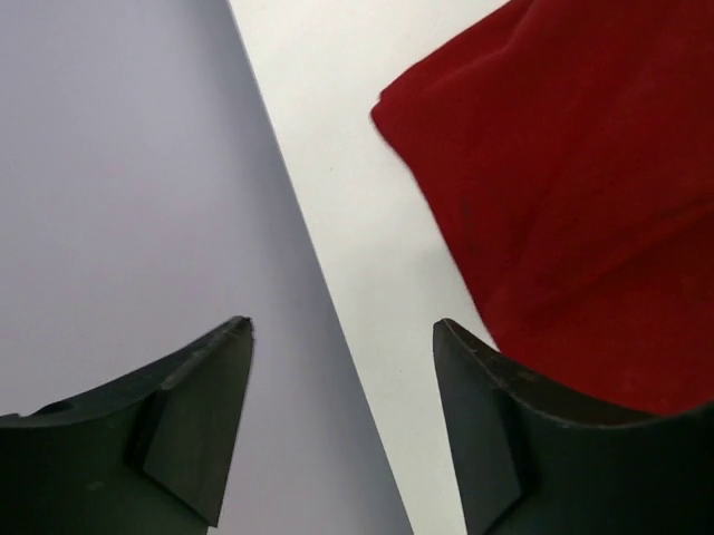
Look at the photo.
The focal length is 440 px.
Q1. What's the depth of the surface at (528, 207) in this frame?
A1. 18.7 centimeters

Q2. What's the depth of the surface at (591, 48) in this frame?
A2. 15.7 centimeters

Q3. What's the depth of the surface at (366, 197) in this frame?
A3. 25.0 centimeters

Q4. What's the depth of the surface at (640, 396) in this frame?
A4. 17.9 centimeters

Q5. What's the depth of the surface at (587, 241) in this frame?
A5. 17.1 centimeters

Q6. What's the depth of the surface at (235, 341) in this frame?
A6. 12.7 centimeters

